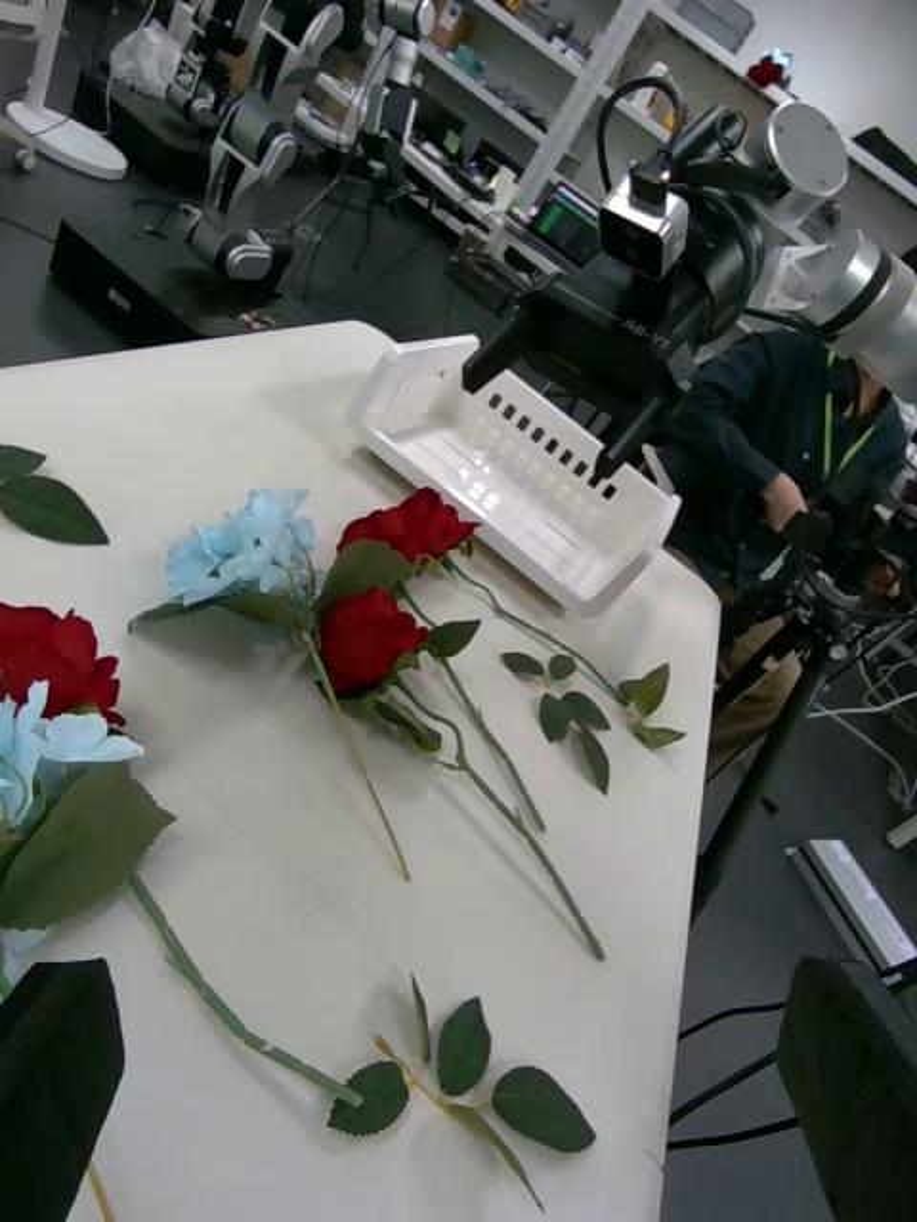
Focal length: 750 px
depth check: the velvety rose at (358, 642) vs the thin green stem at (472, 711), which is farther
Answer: thin green stem
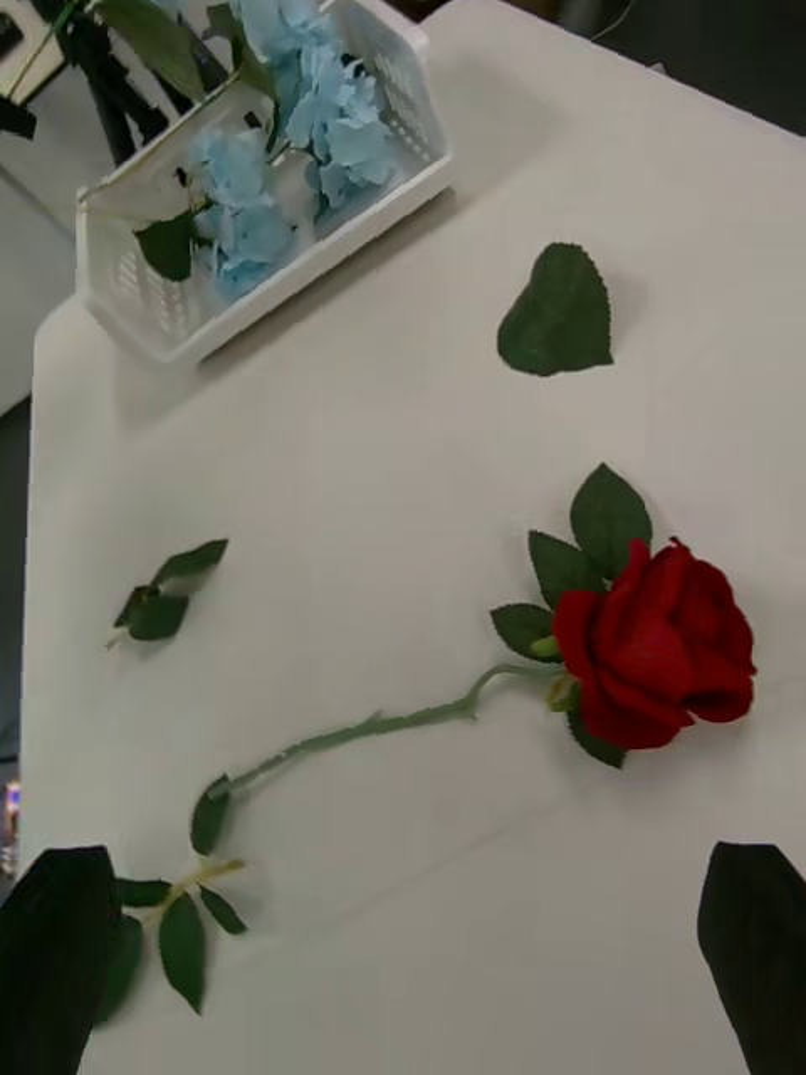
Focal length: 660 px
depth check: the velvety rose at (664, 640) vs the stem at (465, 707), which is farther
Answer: stem
